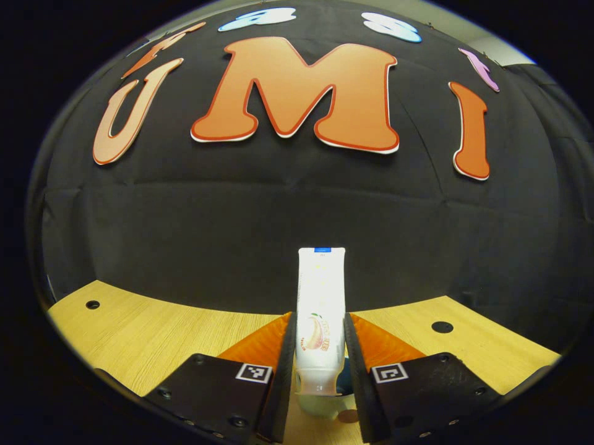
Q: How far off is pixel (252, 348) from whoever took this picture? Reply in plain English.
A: 83 millimetres or so.
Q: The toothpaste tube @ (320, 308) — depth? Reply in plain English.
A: Close to 122 millimetres.
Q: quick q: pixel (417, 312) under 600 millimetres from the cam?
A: Yes.
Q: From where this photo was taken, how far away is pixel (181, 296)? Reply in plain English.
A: It's about 366 millimetres away.
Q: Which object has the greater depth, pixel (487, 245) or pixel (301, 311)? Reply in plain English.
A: Pixel (487, 245) is deeper.
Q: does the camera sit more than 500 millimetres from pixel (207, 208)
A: No.
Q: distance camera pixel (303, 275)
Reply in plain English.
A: 143 millimetres from the camera.
